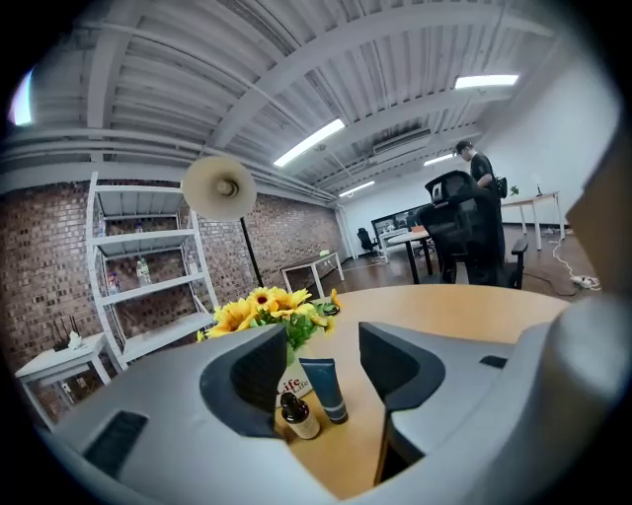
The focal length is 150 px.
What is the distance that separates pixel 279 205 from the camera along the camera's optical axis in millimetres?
3390

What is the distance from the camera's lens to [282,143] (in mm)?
2431

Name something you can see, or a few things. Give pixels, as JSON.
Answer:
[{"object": "brown bottle", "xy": [298, 415]}]

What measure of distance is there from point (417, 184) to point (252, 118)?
488.8 centimetres

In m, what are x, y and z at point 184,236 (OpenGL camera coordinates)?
(-1.283, 0.112, -1.134)

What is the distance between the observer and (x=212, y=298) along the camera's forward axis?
1206 millimetres

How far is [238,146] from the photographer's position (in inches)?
82.19

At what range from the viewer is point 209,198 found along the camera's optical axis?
27.4 centimetres

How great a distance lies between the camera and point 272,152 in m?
2.574

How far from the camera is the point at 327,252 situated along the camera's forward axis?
10.180 ft

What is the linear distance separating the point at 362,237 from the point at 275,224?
3182 mm

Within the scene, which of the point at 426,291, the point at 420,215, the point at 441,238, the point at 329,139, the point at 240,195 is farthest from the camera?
the point at 329,139

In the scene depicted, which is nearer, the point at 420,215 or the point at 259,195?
the point at 420,215

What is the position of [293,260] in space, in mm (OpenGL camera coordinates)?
(-564, -291, -3302)

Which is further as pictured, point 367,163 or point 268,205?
point 367,163

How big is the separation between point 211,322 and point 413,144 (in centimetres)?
476.7

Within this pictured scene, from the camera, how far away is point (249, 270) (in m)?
2.302

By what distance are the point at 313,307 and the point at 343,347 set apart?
0.156 meters
